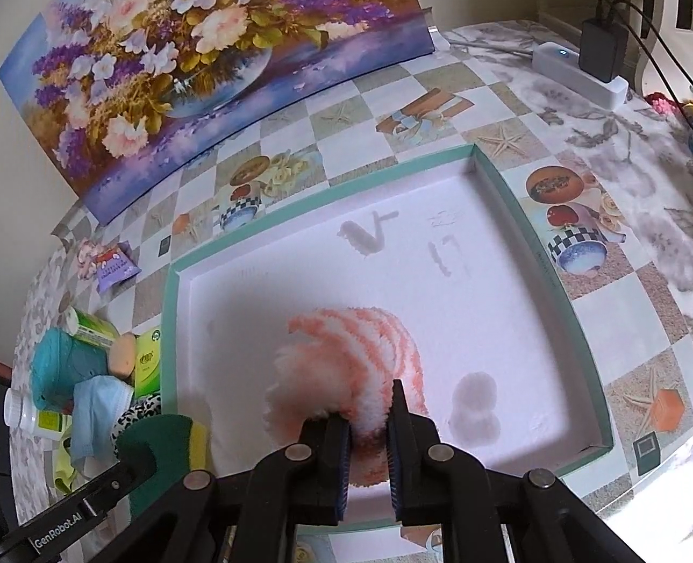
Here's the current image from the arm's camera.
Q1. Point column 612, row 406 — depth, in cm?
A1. 14.4 cm

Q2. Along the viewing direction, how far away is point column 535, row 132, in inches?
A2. 9.8 in

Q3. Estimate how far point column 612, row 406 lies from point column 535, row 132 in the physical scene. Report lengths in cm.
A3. 24.2 cm

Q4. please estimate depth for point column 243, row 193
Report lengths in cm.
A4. 33.7 cm

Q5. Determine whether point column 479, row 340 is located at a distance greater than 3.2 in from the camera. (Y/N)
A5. Y

